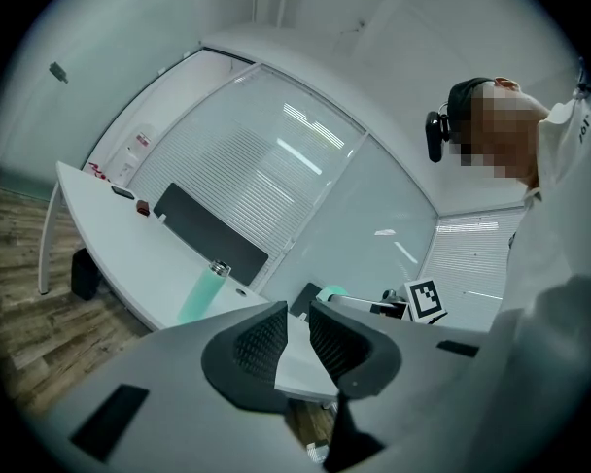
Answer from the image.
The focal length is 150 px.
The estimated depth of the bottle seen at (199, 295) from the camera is 0.331 m.
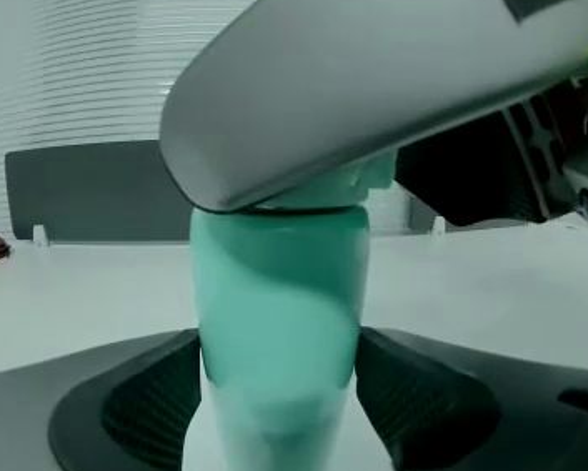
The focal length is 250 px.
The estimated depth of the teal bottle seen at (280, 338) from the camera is 0.069 m.
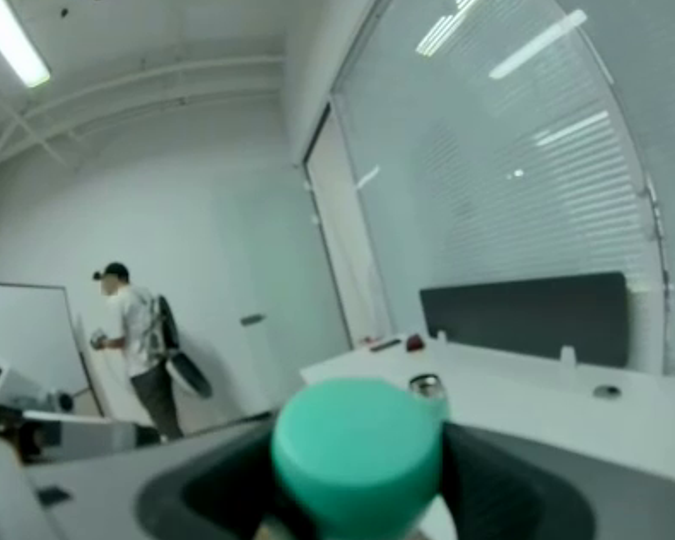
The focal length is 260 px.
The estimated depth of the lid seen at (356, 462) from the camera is 0.062 m.
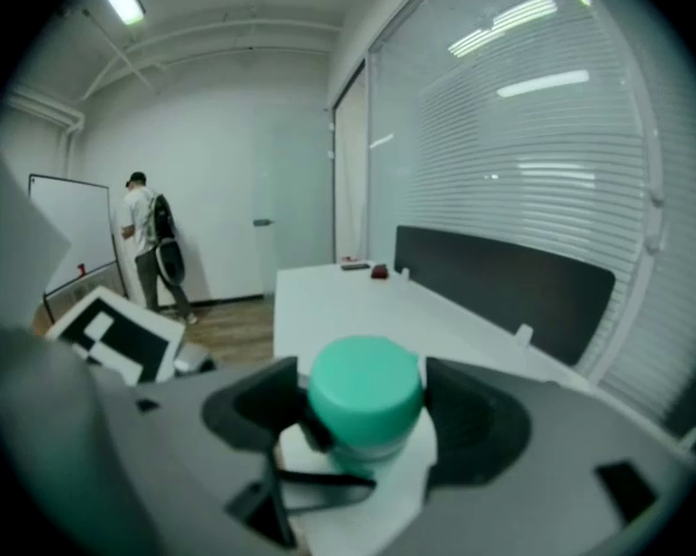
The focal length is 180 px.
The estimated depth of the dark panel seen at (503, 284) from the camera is 0.395 m.
